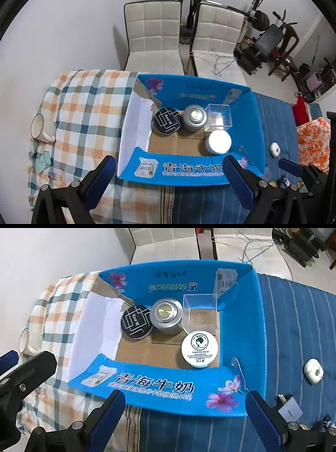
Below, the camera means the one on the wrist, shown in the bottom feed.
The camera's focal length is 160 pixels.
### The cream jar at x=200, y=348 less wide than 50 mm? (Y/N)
N

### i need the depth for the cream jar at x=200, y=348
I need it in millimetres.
The cream jar at x=200, y=348 sits about 286 mm away.

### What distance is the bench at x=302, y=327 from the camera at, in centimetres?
Roughly 30.7 cm.

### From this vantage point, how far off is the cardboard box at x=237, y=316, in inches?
That's 11.0 in.

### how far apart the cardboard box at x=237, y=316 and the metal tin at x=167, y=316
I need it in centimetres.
Around 13.3 cm.

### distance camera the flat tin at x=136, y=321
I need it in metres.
Around 0.332 m.

